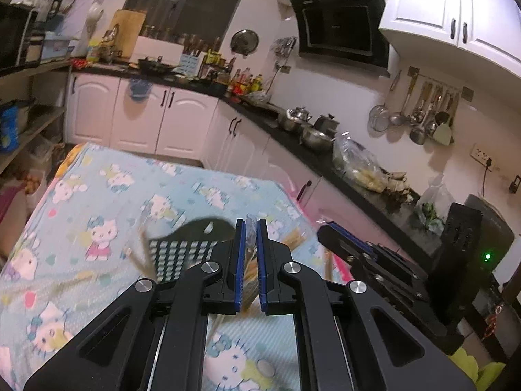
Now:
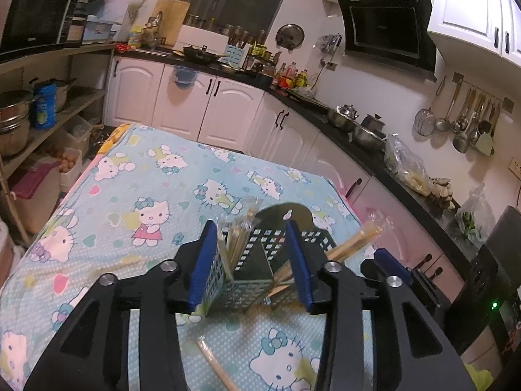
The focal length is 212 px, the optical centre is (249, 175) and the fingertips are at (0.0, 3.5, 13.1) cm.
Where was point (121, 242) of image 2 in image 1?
[77, 260]
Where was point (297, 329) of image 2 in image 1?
[240, 333]
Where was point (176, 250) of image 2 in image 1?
[124, 263]
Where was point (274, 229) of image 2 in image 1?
[200, 240]
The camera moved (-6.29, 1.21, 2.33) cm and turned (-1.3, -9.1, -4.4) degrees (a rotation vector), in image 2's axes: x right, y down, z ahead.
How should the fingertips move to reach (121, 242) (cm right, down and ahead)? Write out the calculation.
Match in image 1: (77, 260)
Lens distortion: too large to triangulate
Estimated depth ≈ 27.8 cm
Right of the camera ≈ -20.2 cm
Down from the camera ≈ 10.6 cm
Offset = (right, down, depth) - fingertips = (-20.2, 10.6, 27.8) - (0.0, 3.5, 13.1) = (-20.2, 7.1, 14.7) cm
Would closing now pinch that exact spot? no
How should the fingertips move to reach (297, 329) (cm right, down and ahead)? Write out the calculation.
Match in image 1: (240, 333)
Lens distortion: too large to triangulate
Estimated depth ≈ 25.6 cm
Right of the camera ≈ 7.2 cm
Down from the camera ≈ 23.6 cm
Offset = (right, down, depth) - fingertips = (7.2, 23.6, 25.6) - (0.0, 3.5, 13.1) = (7.2, 20.1, 12.5) cm
Would closing now pinch that exact spot? no
